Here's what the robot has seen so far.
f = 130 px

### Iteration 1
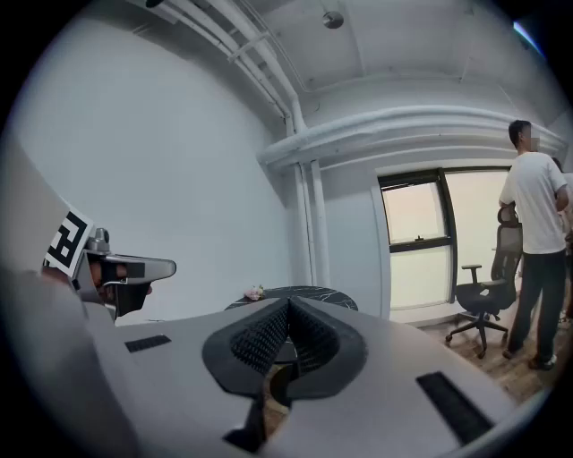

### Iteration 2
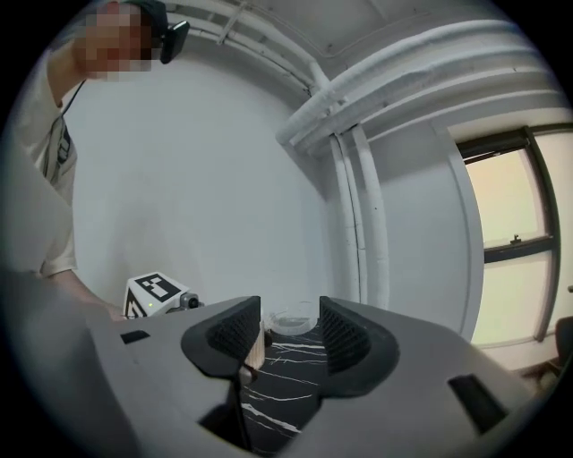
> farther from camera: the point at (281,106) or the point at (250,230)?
the point at (281,106)
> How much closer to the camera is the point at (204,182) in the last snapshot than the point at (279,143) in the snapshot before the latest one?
24.4in
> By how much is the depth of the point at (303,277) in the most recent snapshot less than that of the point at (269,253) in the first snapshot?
16.6in
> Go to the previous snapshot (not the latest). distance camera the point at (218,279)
33.2in
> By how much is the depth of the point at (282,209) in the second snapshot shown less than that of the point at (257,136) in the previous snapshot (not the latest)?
18.6in
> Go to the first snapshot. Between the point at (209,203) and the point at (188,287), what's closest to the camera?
the point at (188,287)
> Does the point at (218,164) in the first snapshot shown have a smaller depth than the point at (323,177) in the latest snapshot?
yes
